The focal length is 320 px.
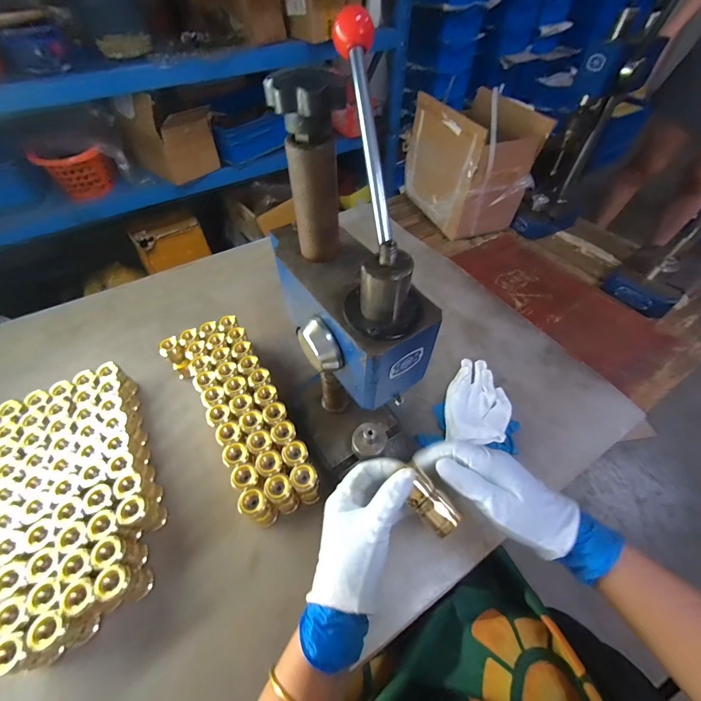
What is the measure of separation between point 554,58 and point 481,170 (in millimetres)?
1803

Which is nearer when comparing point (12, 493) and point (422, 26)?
point (12, 493)

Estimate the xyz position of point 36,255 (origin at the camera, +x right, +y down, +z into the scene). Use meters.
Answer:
(-1.147, -0.348, 1.188)

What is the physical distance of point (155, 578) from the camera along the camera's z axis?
1.296ft

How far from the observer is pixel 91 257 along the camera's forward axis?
1.31 m

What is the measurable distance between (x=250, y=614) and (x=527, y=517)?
32.5 centimetres

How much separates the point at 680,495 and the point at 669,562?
8.37 inches

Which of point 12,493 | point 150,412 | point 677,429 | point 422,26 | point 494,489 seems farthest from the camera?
point 422,26

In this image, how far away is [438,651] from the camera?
385mm

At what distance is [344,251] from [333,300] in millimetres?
60

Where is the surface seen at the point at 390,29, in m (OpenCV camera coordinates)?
(0.139, -1.124, 1.138)

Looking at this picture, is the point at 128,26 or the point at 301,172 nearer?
the point at 301,172

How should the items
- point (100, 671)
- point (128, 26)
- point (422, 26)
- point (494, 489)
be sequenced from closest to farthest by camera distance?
point (494, 489) → point (100, 671) → point (128, 26) → point (422, 26)

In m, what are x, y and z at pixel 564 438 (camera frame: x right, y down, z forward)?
(0.338, 0.139, 0.513)

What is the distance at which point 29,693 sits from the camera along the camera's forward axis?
1.104 ft

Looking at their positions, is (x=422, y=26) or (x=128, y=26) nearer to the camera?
(x=128, y=26)

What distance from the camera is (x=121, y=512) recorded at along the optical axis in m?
0.39

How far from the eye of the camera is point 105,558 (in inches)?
14.23

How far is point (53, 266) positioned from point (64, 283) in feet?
0.23

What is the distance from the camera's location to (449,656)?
0.39 m

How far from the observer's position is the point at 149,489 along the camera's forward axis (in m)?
0.43

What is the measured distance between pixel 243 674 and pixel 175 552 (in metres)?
0.15

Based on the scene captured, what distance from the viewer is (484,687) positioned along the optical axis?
14.22 inches
